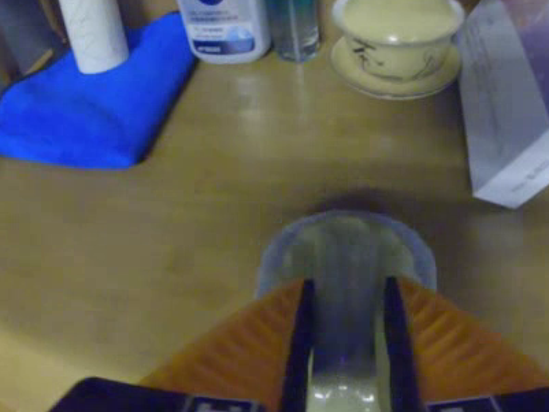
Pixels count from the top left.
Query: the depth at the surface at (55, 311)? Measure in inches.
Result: ~8.3 in
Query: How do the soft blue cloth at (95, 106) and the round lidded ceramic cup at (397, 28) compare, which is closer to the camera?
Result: the round lidded ceramic cup
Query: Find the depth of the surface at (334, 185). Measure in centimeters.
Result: ~23.3 cm
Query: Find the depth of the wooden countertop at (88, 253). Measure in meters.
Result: ~0.229 m
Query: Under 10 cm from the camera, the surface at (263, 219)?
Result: no
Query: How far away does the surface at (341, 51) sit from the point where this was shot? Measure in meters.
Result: ~0.267 m
